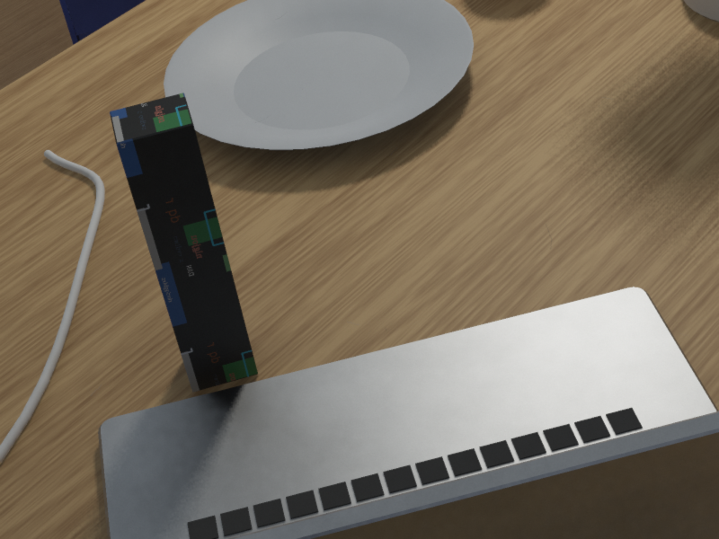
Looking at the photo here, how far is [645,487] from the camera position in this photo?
507mm

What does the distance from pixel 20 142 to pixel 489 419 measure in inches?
20.18

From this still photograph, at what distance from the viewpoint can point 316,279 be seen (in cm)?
91.3

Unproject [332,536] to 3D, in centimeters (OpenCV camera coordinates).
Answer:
(-1.0, 9.5, 47.3)

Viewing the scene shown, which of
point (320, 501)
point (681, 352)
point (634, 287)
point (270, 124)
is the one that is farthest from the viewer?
point (270, 124)

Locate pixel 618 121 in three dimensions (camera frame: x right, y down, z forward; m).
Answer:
(0.196, -0.112, 1.005)

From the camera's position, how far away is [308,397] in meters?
0.812

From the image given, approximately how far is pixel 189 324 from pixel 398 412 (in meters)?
0.138

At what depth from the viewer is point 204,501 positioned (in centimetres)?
76.0

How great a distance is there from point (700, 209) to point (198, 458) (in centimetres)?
38.6

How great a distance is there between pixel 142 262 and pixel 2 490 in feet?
0.695

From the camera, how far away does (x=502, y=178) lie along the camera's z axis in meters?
0.971

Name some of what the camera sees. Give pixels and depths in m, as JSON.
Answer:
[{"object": "box", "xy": [184, 239], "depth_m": 0.770}]

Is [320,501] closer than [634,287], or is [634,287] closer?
[320,501]

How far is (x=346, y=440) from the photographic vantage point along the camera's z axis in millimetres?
781

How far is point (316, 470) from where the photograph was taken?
30.19 inches

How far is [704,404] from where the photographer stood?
765 millimetres

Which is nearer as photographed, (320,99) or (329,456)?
(329,456)
